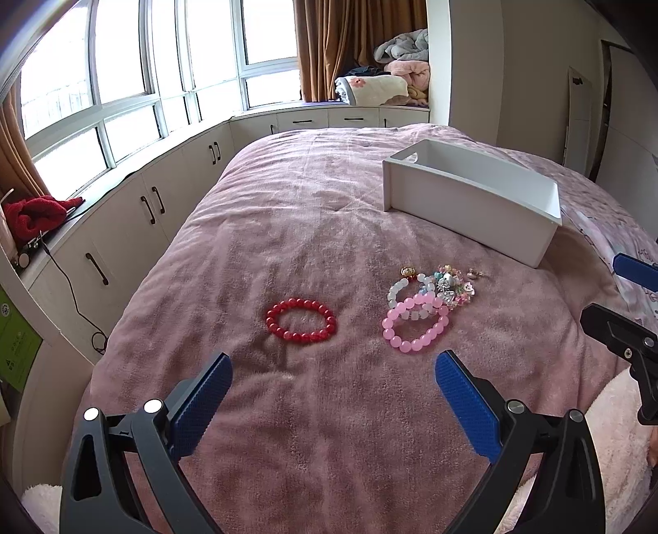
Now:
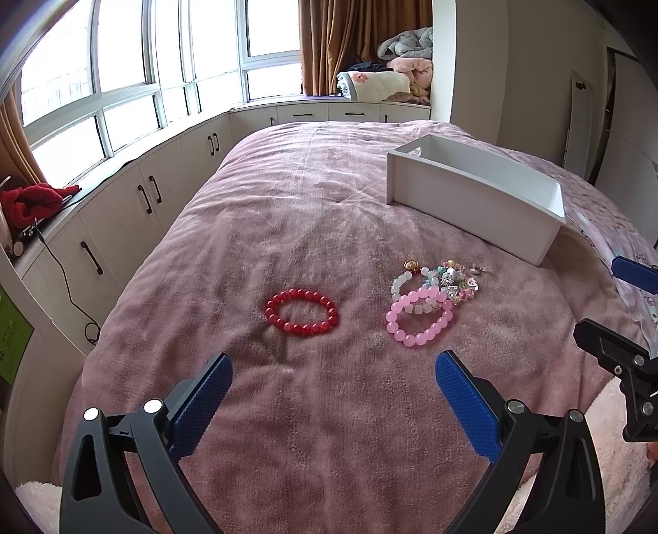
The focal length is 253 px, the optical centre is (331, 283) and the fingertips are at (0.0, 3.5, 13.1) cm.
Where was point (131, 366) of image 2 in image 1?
[138, 374]
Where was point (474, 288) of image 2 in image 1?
[471, 293]
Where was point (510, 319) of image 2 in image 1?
[508, 323]
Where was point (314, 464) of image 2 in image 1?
[313, 466]
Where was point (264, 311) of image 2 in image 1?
[264, 321]
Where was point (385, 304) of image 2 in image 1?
[381, 311]
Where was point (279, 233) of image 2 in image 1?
[278, 243]
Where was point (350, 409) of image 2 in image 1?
[347, 413]
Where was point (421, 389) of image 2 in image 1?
[416, 394]
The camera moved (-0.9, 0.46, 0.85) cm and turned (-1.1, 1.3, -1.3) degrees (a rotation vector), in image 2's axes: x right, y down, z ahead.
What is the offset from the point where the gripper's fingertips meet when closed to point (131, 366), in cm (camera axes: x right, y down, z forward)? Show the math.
In image 1: (138, 374)
Lens distortion: too large to triangulate
Depth ~ 20.0 cm
Right of the camera ~ -21.7 cm
Down from the camera ~ 9.0 cm
From the fingertips = (right, down, depth) - fingertips = (-21.7, 9.0, 20.0) - (0.0, 3.5, 13.1) = (-21.7, 5.5, 6.9) cm
Would closing now pinch that exact spot? no
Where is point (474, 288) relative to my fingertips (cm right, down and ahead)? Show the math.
In image 1: (471, 293)
Lens distortion: too large to triangulate
Depth ~ 28.1 cm
Right of the camera ~ 18.0 cm
Down from the camera ~ 0.6 cm
From the fingertips = (right, down, depth) - fingertips = (18.0, 0.6, 28.1) - (0.0, 3.5, 13.1) = (18.0, -2.9, 15.0) cm
Would closing now pinch that exact spot? no
